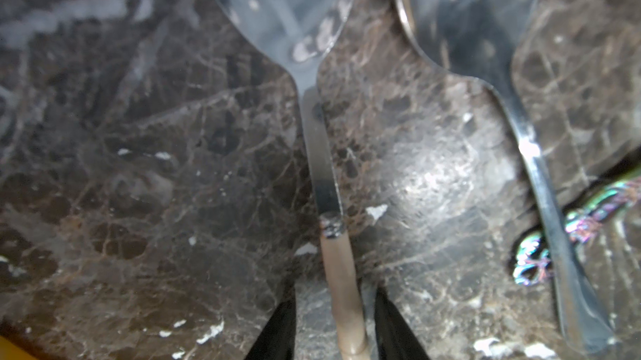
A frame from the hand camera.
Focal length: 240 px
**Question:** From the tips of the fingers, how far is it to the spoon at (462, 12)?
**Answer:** ~4.0 inches.

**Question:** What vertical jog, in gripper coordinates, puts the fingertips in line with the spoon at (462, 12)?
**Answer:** Up by 3.8 inches.

